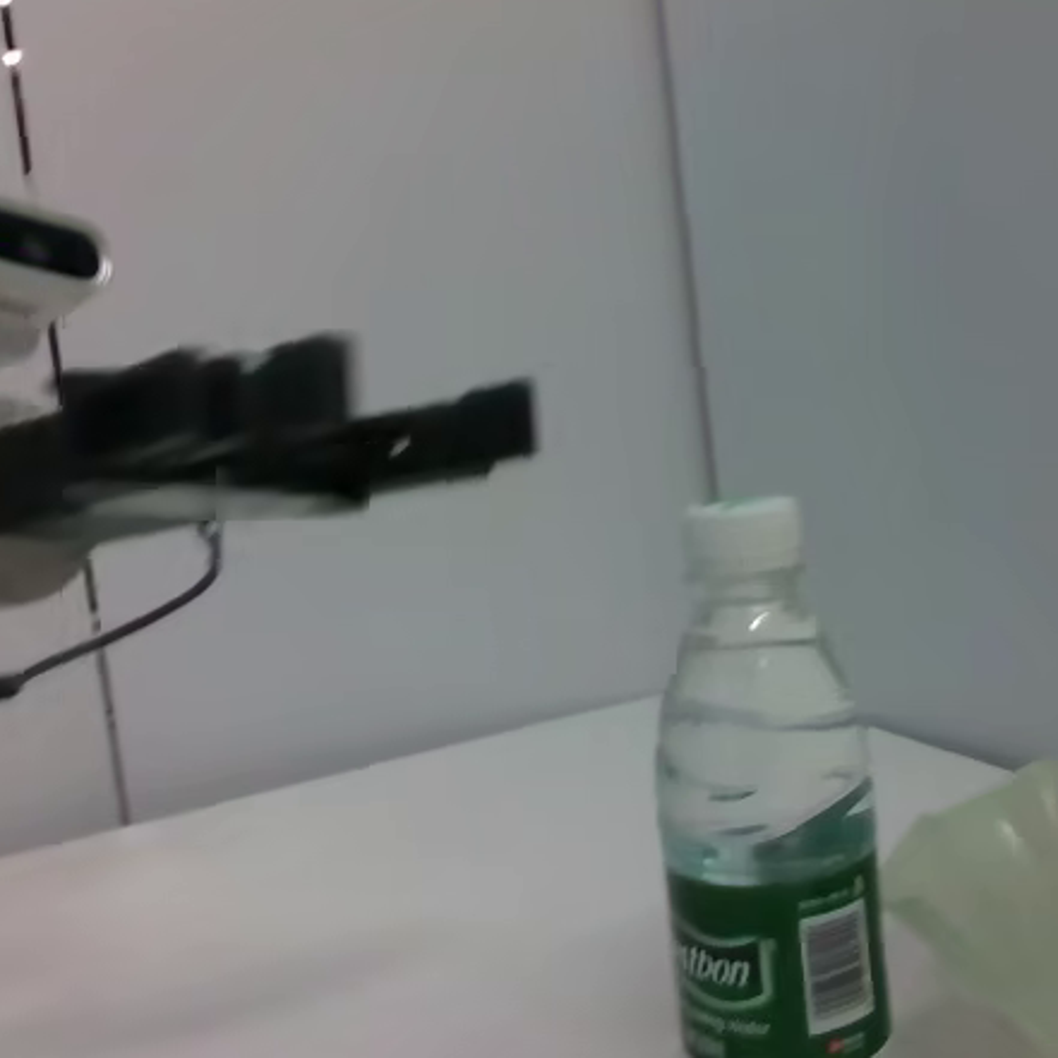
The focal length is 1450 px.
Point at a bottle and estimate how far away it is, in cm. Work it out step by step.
Position in the image: (764, 788)
Endpoints: (659, 789), (870, 774)
Size in the image = √((870 - 659)² + (789 - 774)²) = 212 px
Actual size ≈ 5.7 cm
Distance from the camera = focal length · actual size / size in the image = 1450 · 5.7 / 212 = 39.0 cm
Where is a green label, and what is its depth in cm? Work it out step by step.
Position in the image: (780, 963)
Endpoints: (678, 973), (881, 956)
Size in the image = √((881 - 678)² + (973 - 956)²) = 204 px
Actual size ≈ 5.5 cm
Distance from the camera = focal length · actual size / size in the image = 1450 · 5.5 / 204 = 39.1 cm
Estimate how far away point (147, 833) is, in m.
0.734
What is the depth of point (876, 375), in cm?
74.2
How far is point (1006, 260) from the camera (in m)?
0.655
